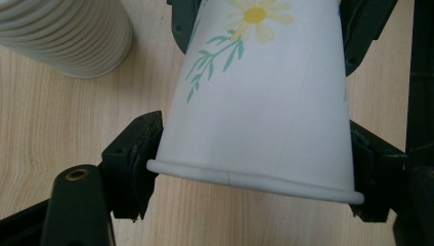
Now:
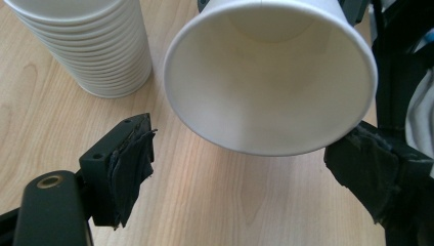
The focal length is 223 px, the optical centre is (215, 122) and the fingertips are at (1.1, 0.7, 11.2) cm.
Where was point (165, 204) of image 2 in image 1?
[170, 188]
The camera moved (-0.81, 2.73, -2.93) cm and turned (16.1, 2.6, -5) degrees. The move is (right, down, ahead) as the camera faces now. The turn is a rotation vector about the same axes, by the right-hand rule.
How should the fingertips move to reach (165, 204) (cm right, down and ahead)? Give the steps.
Match in image 1: (170, 188)
Lens distortion: small
Corrected for the turn = (170, 188) rotated by (-16.1, -2.6, 5) degrees = (143, 260)
Shift in y = 260 - 204 = 56 px
Pixels from centre = 260 - 122 = 138 px
Depth = (focal length * move down - pixels from centre * move ahead) / shift = (223 * 2.73 - 138 * (-2.93)) / 56 = (608.79 - (-404.34)) / 56 = 1013.13 / 56 = 18.1 cm
Right of the camera = (x - centre x) * depth / focal length = (165 - 215) * 18.1 / 223 = -4.1 cm
Down from the camera = (y - centre y) * depth / focal length = (204 - 122) * 18.1 / 223 = 6.7 cm
Offset = (right, down, depth) - fingertips = (-4.1, 6.7, 18.1) - (1.1, 0.7, 11.2) = (-5.2, 6.0, 6.9) cm
If I closed now, would that point be between the fingertips? no
